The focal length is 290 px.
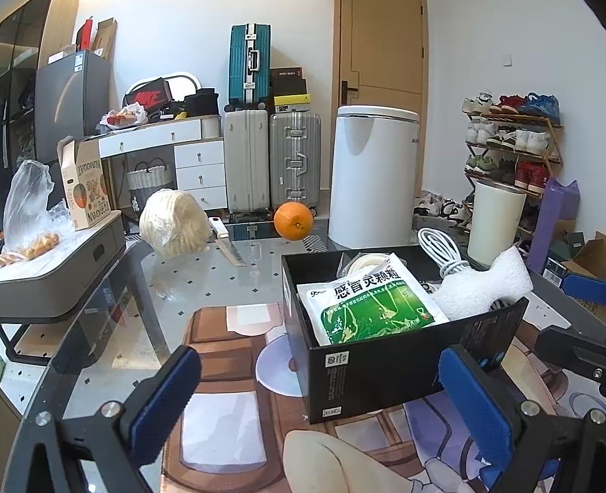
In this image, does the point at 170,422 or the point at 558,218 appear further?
the point at 558,218

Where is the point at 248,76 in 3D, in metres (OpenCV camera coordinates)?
(-0.377, -1.131, 1.630)

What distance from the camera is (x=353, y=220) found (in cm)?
44.0

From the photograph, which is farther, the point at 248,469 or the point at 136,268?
the point at 136,268

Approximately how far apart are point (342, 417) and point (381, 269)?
0.365 feet

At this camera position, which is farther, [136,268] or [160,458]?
[136,268]

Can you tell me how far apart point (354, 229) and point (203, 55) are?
7.309 ft

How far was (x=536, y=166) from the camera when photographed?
111.2 cm

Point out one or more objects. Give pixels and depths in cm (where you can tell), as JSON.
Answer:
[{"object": "black cardboard box", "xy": [369, 374], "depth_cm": 15.5}, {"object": "cream tumbler", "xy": [494, 225], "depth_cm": 34.6}, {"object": "green medicine packet", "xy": [369, 304], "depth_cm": 18.2}, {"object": "white kettle", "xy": [372, 174], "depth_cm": 40.1}, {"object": "coiled white cable", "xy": [439, 249]}, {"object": "knife", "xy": [228, 246], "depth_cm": 45.4}]

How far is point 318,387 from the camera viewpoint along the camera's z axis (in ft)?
0.494

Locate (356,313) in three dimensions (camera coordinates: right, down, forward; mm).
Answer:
(35, 44, 181)

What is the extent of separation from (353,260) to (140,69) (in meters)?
2.537

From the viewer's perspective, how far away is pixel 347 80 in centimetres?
214.2

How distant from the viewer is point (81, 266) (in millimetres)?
722

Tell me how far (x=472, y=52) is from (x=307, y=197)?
180.8 centimetres

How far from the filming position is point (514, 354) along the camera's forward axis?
0.207m

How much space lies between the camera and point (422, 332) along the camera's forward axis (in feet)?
0.491

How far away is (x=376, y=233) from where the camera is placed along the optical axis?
0.434 meters
